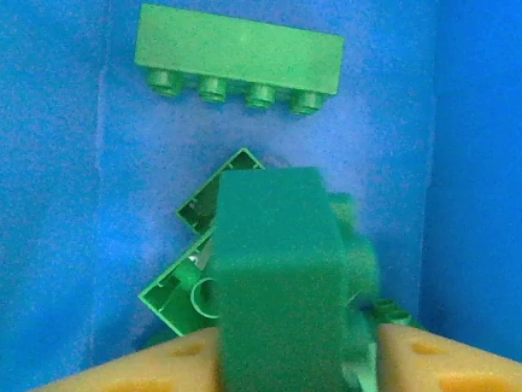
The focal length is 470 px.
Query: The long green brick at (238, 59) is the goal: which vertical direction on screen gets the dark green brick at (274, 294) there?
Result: Up.
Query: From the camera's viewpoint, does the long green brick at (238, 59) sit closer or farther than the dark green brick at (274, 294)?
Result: Farther.
